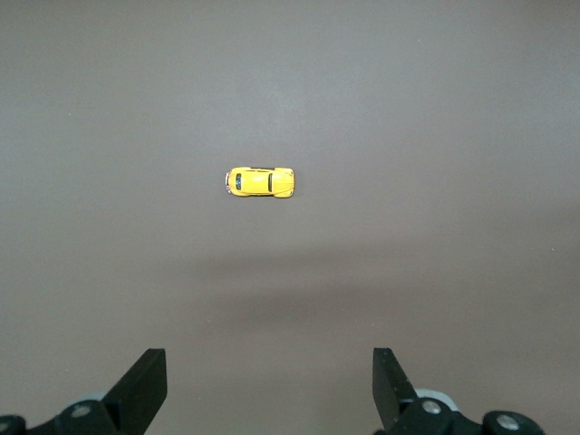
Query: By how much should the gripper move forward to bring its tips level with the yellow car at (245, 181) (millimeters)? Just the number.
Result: 398
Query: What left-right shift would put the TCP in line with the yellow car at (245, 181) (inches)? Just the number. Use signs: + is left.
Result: +2.6
